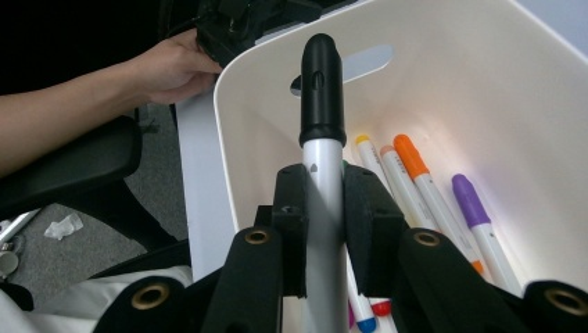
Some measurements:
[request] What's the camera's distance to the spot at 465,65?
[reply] The camera is 8.5 inches from the spot at 465,65.
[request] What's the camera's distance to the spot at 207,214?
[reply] The camera is 12.1 inches from the spot at 207,214.
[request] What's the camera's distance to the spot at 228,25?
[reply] The camera is 10.7 inches from the spot at 228,25.
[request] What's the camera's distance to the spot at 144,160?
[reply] The camera is 48.6 inches from the spot at 144,160.
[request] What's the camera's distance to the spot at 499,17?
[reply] The camera is 6.9 inches from the spot at 499,17.
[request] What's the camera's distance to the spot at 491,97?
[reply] The camera is 8.2 inches from the spot at 491,97.
